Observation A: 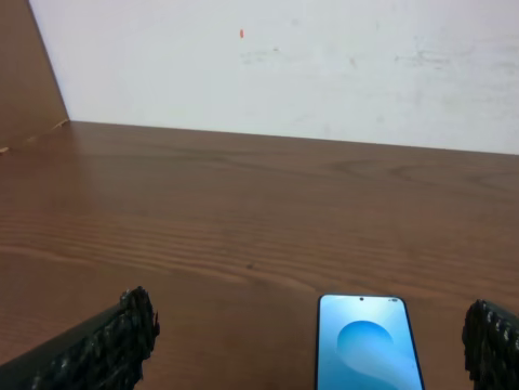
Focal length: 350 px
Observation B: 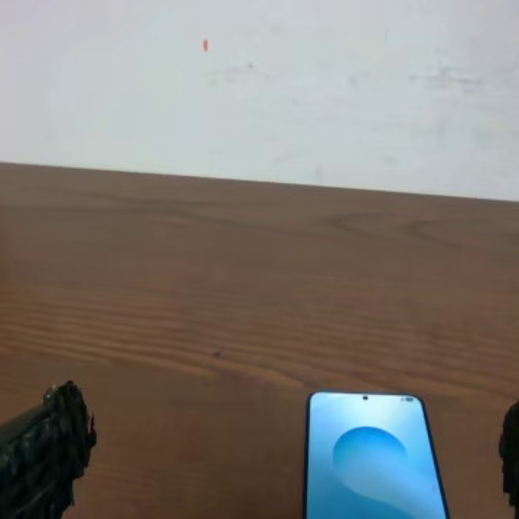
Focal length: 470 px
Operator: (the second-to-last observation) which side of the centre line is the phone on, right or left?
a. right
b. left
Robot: a. right
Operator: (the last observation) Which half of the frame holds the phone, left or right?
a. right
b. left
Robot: a. right
